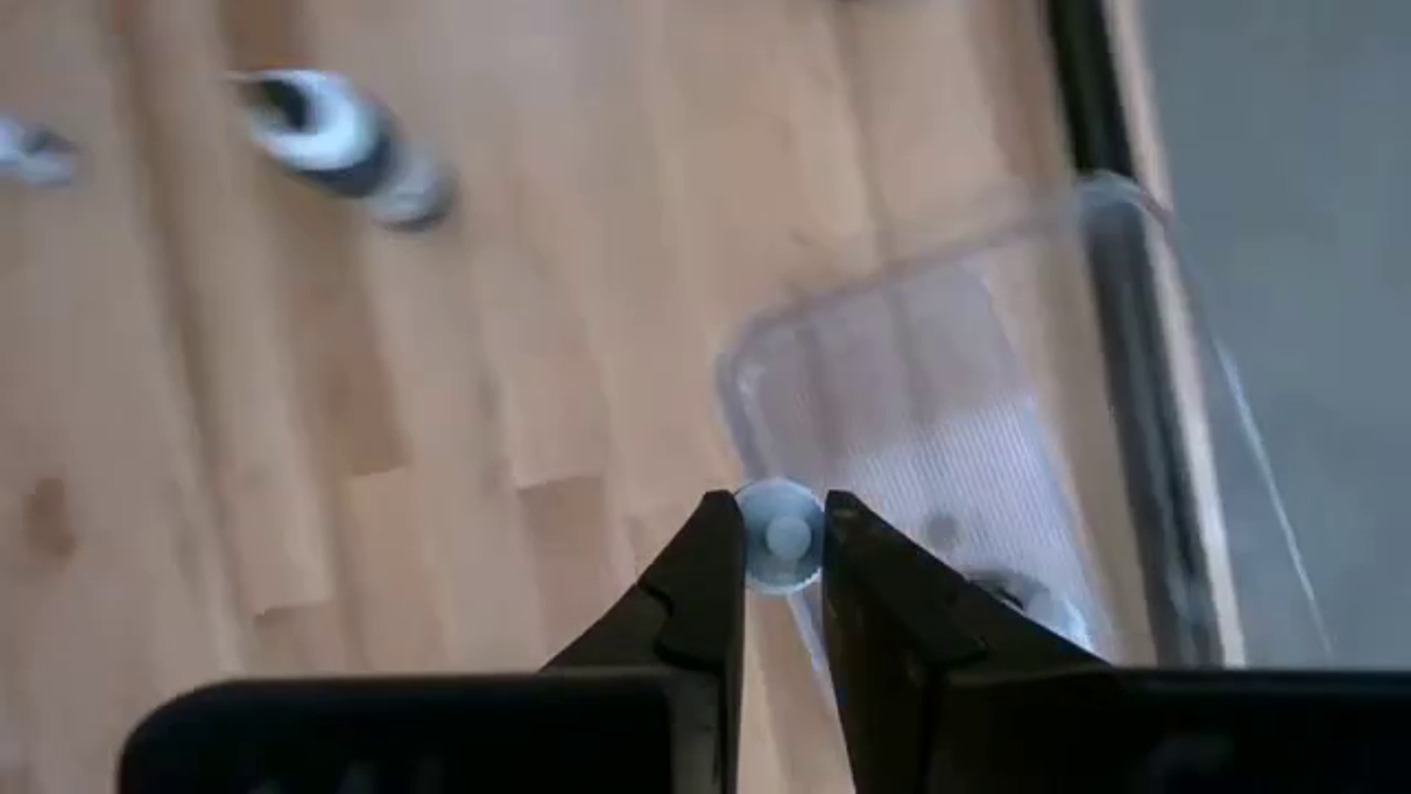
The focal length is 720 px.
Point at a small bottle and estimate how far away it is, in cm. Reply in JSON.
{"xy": [325, 131], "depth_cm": 21.7}
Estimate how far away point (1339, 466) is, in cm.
106.3
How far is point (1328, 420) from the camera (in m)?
1.06
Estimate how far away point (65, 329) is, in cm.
30.2
